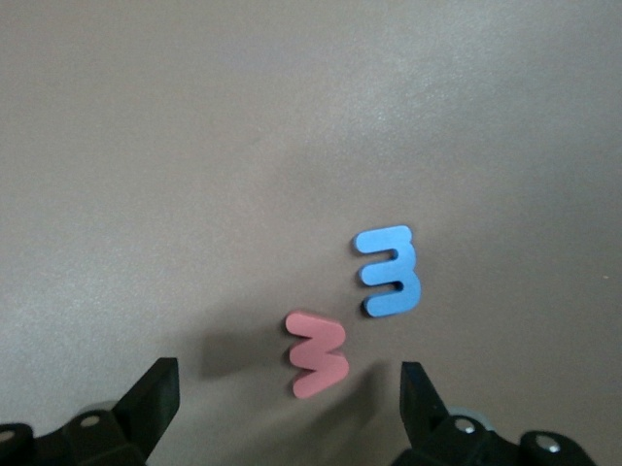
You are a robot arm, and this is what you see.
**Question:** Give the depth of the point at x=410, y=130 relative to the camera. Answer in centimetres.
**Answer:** 16.5 centimetres

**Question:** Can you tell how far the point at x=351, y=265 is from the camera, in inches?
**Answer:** 6.5 inches

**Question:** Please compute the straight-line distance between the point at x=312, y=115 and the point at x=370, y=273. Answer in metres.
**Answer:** 0.072 metres

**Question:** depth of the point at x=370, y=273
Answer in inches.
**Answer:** 6.2 inches

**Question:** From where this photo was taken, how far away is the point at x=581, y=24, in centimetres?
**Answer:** 17.0 centimetres

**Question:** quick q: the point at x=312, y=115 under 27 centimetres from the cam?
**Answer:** Yes

